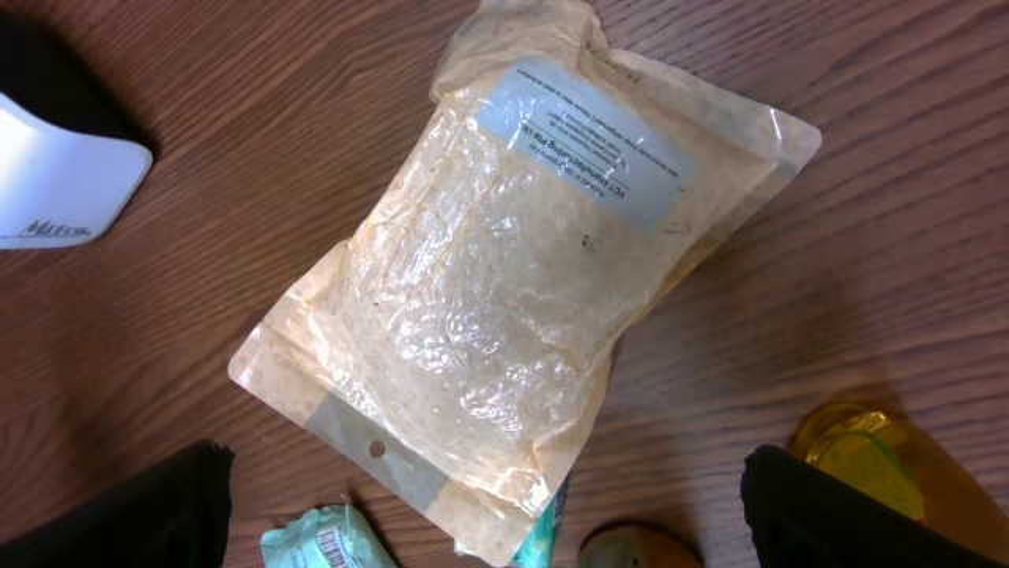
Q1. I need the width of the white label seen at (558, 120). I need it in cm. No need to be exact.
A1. About 3 centimetres, judging by the image.

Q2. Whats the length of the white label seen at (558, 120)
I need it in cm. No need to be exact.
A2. around 8 centimetres

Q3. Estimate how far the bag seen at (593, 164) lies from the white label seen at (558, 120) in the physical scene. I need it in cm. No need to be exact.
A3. Estimated: 2 centimetres.

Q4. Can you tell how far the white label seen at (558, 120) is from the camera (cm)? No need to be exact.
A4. Around 18 centimetres.

